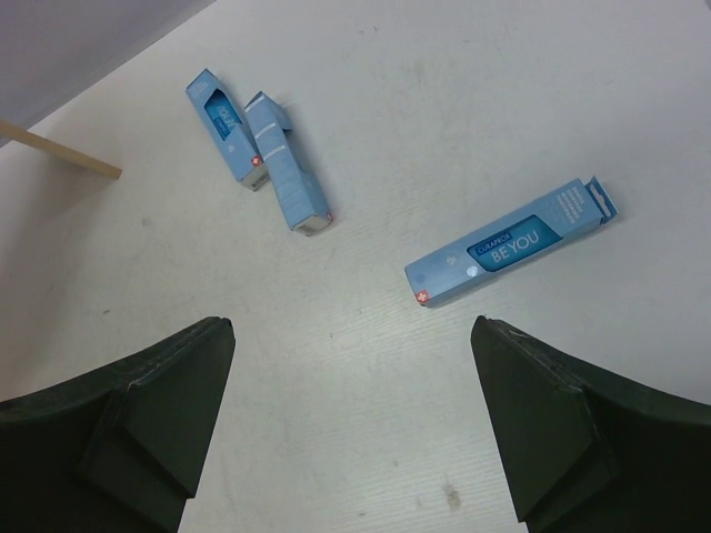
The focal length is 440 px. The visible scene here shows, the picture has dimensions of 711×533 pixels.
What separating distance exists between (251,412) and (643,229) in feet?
1.319

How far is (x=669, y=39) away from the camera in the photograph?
14.20 inches

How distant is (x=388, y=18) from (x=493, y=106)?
0.536 ft

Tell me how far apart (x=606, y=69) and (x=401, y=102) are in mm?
185

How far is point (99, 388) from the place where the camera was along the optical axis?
85 mm

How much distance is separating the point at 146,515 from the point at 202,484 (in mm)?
436

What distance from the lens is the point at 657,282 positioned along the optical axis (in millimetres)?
336

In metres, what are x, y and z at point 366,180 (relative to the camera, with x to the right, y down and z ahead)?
(0.013, -0.087, 0.450)

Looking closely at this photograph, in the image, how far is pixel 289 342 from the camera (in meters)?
0.455

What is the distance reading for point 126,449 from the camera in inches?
3.33

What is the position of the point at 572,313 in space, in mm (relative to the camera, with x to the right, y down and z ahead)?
(180, 40, 356)

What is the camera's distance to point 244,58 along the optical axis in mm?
544

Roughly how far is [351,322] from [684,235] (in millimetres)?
287

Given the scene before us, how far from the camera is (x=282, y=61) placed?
1.703 ft

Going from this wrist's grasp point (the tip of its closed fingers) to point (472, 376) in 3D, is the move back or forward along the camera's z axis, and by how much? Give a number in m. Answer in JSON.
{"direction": "forward", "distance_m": 0.230}

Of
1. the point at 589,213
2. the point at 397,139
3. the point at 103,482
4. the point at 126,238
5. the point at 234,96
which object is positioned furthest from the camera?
the point at 126,238

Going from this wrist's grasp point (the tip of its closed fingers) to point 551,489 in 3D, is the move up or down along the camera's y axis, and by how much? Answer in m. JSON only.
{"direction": "down", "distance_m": 0.029}

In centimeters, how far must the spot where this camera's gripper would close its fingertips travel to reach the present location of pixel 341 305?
29.0

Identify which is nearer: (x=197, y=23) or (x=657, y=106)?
(x=657, y=106)

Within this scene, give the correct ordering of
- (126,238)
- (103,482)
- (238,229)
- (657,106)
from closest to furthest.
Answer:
(103,482) → (657,106) → (238,229) → (126,238)

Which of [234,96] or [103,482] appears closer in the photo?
[103,482]

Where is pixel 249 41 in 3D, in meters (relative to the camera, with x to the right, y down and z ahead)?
(-0.130, -0.281, 0.545)

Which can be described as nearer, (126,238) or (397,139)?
(397,139)

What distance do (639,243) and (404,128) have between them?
235 mm

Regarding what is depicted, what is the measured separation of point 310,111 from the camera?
49.2cm

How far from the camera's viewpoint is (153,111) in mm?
594

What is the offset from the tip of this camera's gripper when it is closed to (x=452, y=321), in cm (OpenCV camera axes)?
(9.2, 3.2, 24.4)
